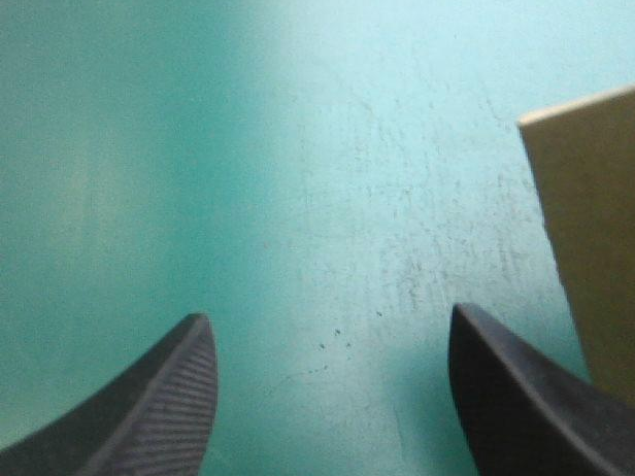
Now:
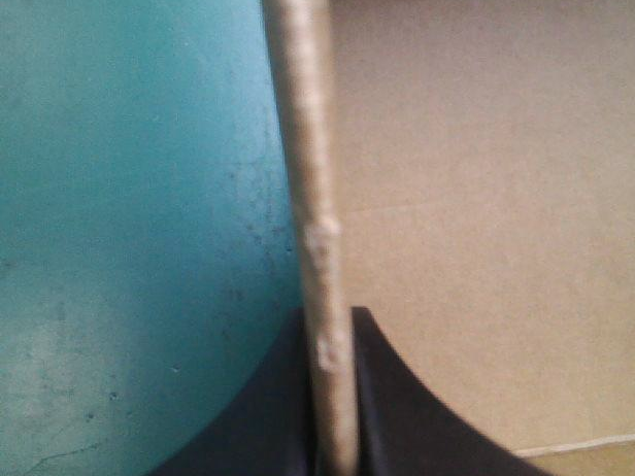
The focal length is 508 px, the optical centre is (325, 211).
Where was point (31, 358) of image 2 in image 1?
[294, 311]
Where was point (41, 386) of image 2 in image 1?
[301, 331]
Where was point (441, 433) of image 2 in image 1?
on the gripper
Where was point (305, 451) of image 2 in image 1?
on the gripper
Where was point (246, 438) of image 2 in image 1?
on the gripper
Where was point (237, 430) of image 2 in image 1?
on the gripper
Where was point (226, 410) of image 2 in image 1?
on the gripper
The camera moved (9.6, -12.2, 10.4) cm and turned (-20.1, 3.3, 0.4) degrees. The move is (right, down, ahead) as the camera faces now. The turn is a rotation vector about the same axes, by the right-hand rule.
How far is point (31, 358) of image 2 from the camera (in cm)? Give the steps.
In image 1: (294, 311)
Lens distortion: small
Without the rotation = (294, 311) rotated by (20.1, -3.3, -0.4) degrees = (265, 131)
Disparity in x = 265 - 31 = 234 px
Pixels from centre = 265 - 325 = -60 px
Depth = (focal length × move right - pixels from centre × move ahead) / disparity = (508 × 9.6 - (-60) × 10.4) / 234 = (4876.8 - (-624)) / 234 = 5500.8 / 234 = 23.5 cm
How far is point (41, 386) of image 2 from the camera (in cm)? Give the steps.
In image 1: (301, 331)
Lens distortion: small
Without the rotation = (301, 331) rotated by (20.1, -3.3, -0.4) degrees = (272, 151)
Disparity in y = 151 - 386 = -235 px
Pixels from centre = 151 - 211 = -60 px
Depth = (focal length × move down - pixels from centre × move ahead) / disparity = (508 × (-12.2) - (-60) × 10.4) / (-235) = (-6197.6 - (-624)) / (-235) = -5573.6 / (-235) = 23.7 cm
